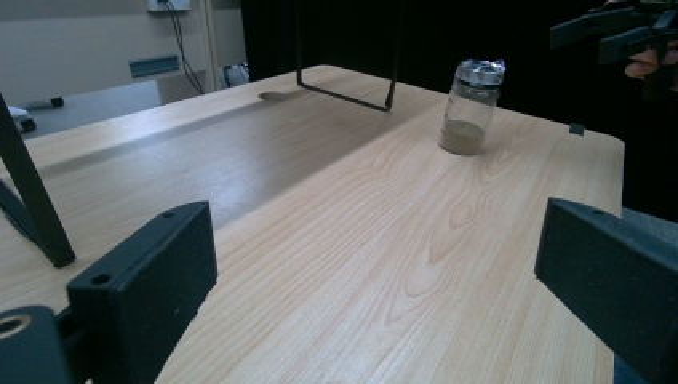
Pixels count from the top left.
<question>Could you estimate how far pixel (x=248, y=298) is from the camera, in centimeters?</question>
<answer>around 27.9 cm</answer>
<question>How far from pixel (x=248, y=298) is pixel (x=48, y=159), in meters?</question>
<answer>around 0.366 m</answer>
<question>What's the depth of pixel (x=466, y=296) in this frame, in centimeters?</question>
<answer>around 29.6 cm</answer>
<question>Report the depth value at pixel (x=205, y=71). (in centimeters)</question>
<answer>around 174.0 cm</answer>
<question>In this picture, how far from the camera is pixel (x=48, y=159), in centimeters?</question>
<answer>around 44.4 cm</answer>
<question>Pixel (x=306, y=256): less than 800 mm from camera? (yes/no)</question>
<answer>yes</answer>
